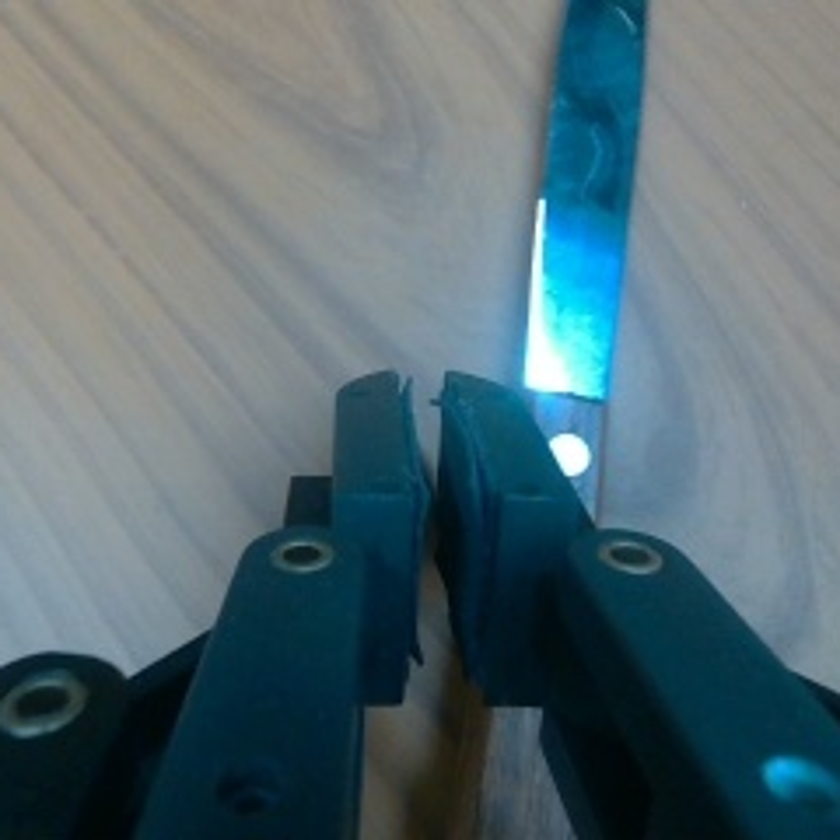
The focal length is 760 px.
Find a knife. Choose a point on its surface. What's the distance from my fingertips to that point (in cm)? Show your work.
Where the fingertips would meet: at (419, 464), depth ≈ 11.2 cm
Knife: at (579, 250), depth ≈ 12.1 cm
Forward = object depth - fingertip depth = 12.1 - 11.2 = 0.9 cm
Right of the fingertips ≈ 2.6 cm
Down from the fingertips ≈ -3.3 cm
Total distance = √(forward² + right² + down²) = √(0.9² + 2.6² + (-3.3)²) = 4.3 cm
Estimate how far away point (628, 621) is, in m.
0.063
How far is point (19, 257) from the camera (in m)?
0.117
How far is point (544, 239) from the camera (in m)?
0.121
